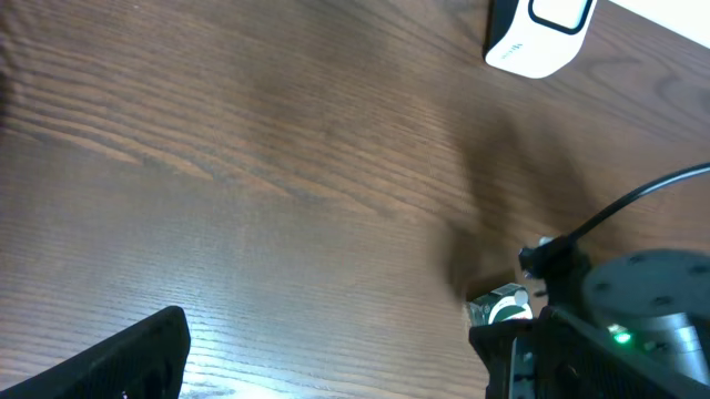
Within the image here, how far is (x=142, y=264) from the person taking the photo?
0.311 m

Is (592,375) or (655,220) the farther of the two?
(655,220)

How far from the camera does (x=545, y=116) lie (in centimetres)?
43.9

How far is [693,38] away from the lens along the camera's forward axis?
1.699 feet

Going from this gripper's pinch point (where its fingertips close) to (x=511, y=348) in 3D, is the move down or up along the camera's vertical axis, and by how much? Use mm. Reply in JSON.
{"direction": "down", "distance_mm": 67}

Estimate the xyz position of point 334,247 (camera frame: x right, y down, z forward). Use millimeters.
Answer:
(-24, 47, 358)

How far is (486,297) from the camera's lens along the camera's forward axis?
393 mm

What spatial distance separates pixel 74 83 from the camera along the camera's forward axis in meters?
0.304

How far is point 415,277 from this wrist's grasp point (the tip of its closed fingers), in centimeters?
29.6

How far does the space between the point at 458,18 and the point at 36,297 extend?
489 millimetres

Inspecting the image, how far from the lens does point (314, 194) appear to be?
1.167 feet

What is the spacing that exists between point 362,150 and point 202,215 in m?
0.166

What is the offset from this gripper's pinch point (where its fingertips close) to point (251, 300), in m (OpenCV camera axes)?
(-0.098, 0.060, 0.239)

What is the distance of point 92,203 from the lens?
30.3 cm

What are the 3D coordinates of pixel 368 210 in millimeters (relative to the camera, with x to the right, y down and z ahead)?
(11, 10, 370)

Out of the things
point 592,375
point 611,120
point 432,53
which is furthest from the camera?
point 611,120

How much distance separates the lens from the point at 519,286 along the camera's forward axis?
0.390m

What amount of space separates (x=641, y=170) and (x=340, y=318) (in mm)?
447

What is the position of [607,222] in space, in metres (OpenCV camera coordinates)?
(0.319, 0.028, 0.458)

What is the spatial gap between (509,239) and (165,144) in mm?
373

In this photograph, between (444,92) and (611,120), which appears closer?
(444,92)

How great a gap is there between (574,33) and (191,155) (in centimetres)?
40.3

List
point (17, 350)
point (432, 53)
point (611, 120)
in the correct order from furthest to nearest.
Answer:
point (611, 120), point (432, 53), point (17, 350)

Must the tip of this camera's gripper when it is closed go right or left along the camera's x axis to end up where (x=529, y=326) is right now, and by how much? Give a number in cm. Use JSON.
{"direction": "right", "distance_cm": 12.7}

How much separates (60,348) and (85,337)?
1.9 centimetres

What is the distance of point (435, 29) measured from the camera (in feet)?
1.321

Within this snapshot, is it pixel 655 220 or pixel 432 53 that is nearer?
pixel 432 53
